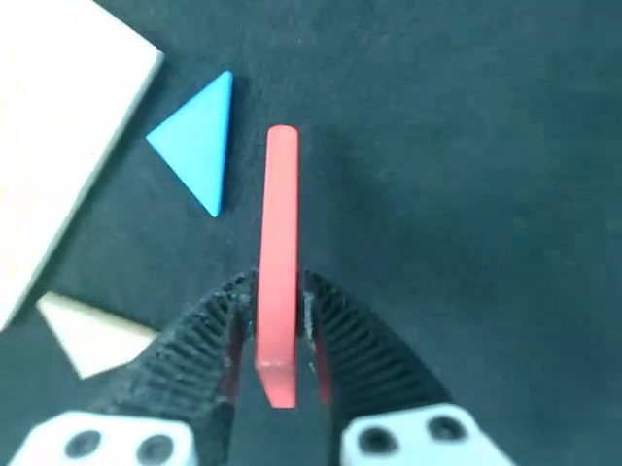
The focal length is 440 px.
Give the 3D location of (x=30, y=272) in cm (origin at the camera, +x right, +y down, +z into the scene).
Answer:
(-10.0, 1.7, 16.1)

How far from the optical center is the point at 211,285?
174 mm

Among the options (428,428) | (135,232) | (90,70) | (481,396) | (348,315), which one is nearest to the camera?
(428,428)

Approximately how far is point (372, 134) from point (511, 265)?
0.081m

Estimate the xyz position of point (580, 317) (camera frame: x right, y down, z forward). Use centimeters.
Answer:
(12.0, 4.0, 19.2)

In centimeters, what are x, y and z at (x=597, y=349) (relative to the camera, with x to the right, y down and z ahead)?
(13.1, 5.5, 19.8)

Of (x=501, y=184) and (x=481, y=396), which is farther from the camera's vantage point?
(x=481, y=396)

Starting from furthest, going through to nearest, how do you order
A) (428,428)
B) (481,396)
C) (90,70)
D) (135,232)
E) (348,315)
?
(481,396) > (135,232) > (90,70) > (348,315) > (428,428)

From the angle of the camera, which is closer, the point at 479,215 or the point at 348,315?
the point at 348,315

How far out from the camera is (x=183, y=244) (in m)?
0.168

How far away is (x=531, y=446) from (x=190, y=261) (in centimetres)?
18.2

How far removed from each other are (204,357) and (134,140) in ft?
0.307

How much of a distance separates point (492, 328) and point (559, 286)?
0.033 metres

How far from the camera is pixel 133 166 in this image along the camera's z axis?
0.521 feet

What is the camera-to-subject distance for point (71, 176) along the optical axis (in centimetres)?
15.3

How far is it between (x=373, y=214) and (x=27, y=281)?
13.1 cm

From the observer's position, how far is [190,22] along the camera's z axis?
0.482ft

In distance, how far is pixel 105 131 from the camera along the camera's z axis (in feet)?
0.491

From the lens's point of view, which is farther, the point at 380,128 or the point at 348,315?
the point at 380,128

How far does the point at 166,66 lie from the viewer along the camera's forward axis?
0.493ft

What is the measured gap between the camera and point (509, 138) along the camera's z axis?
0.549 feet

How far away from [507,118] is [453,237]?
0.160ft

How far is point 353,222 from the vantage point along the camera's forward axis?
17.1cm
